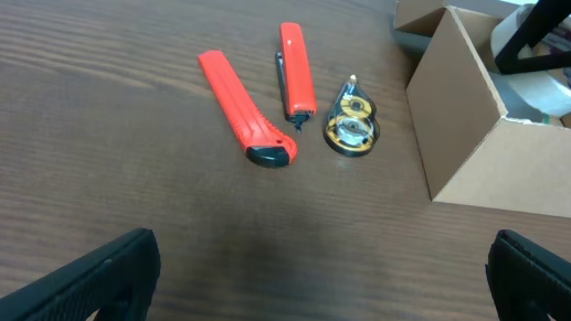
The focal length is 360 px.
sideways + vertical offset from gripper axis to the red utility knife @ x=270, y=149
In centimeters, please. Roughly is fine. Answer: left 4 centimeters, then down 6 centimeters
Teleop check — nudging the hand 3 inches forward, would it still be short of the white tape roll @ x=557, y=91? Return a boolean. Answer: true
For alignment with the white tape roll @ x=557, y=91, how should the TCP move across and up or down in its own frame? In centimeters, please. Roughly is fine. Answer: right 17 centimeters, then down 2 centimeters
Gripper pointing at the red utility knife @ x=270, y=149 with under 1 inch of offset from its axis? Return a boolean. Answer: false
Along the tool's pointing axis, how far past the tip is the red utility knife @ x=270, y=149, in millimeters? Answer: ~158 millimeters
